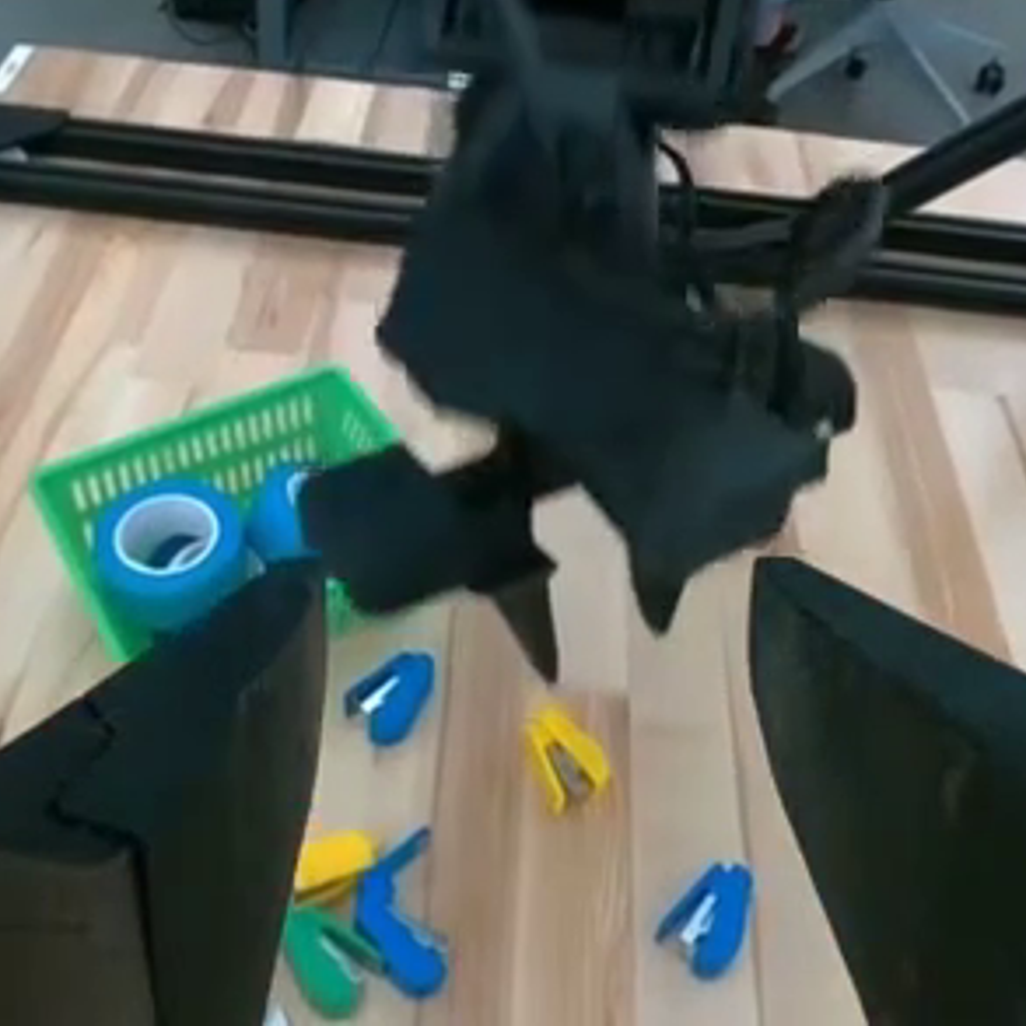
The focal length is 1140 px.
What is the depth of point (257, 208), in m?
0.70
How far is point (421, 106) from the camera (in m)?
0.81
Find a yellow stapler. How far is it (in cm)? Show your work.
Location: (569, 765)
Endpoints: (546, 710), (587, 799)
Apparent size = √((587 − 546)² + (799 − 710)²) = 98 px
Real size ≈ 3.8 cm
Distance = focal length × real size / apparent size = 1140 × 3.8 / 98 = 44.2 cm
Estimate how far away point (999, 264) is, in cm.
71.3
